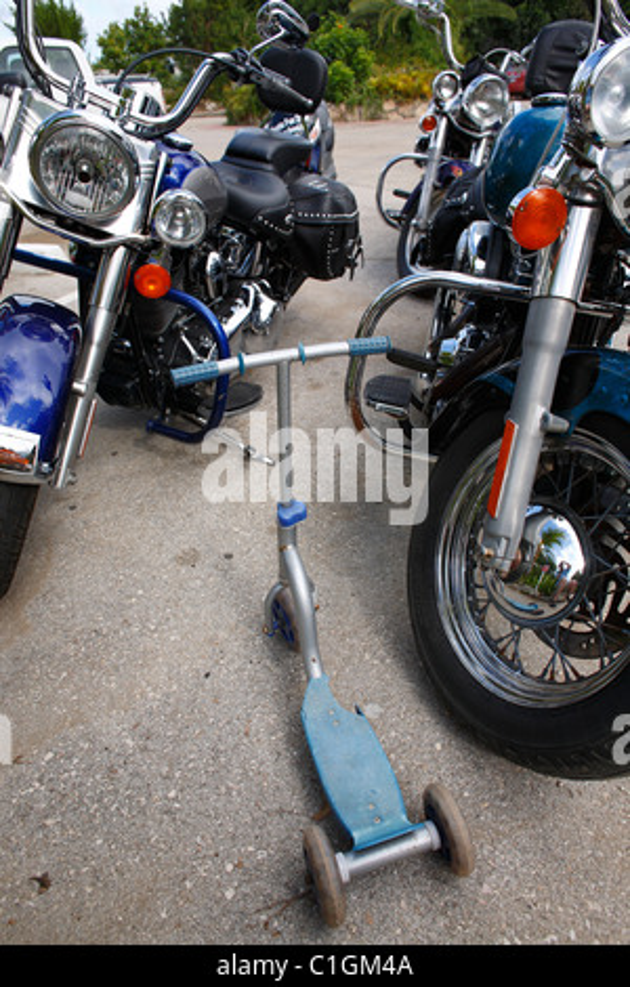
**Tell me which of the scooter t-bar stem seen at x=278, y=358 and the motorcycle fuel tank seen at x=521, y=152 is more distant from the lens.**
the motorcycle fuel tank

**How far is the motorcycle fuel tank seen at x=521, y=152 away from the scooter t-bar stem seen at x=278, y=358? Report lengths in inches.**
22.9 in

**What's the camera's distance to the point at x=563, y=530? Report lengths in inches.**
47.0 in

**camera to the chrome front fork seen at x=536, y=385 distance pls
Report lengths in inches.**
41.9 in

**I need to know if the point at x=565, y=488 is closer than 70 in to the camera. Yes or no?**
yes

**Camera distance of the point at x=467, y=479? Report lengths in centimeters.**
129.0 cm

